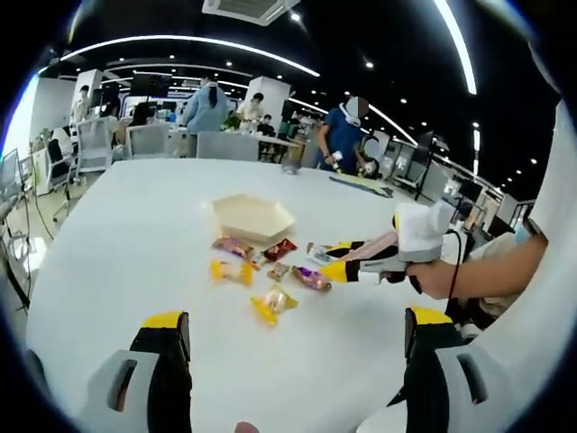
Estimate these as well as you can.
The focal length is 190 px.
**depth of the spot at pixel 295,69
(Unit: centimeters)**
386.0 cm

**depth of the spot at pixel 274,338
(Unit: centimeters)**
22.6 cm

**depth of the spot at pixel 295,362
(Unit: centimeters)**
20.0 cm

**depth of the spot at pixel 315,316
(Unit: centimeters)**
27.9 cm

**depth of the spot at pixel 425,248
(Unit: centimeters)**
19.4 cm

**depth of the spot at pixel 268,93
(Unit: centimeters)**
471.6 cm

